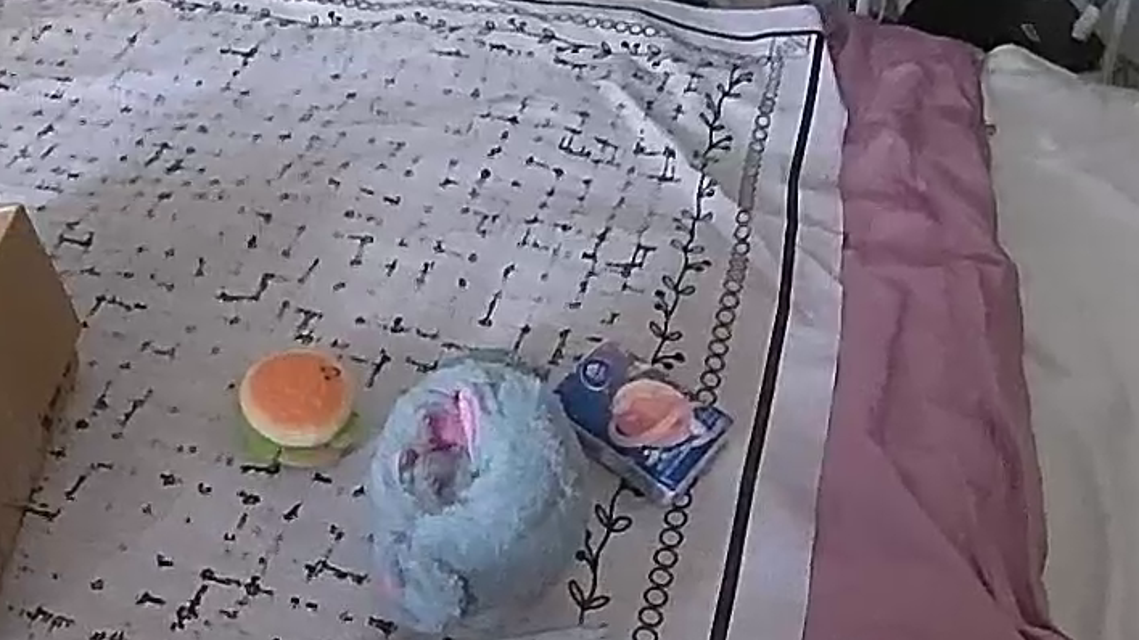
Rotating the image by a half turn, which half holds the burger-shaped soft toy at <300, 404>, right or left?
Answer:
right
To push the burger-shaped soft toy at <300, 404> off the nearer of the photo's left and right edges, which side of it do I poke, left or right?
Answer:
right
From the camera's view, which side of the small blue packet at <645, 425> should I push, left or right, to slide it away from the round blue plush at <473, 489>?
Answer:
left
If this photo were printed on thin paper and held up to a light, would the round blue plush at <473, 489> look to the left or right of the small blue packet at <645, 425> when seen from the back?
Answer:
right
